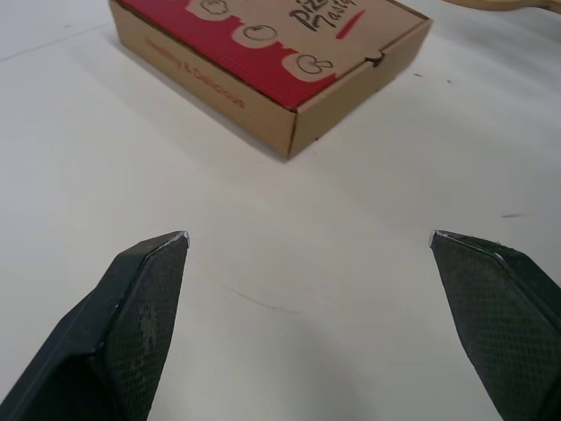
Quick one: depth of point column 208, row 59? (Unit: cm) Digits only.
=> 22.5
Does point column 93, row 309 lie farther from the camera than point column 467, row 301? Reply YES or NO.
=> NO
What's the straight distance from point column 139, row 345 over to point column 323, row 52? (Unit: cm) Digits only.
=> 22.5
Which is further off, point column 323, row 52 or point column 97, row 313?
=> point column 323, row 52
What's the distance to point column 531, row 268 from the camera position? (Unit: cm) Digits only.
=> 6.9
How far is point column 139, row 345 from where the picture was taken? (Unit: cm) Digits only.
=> 6.7
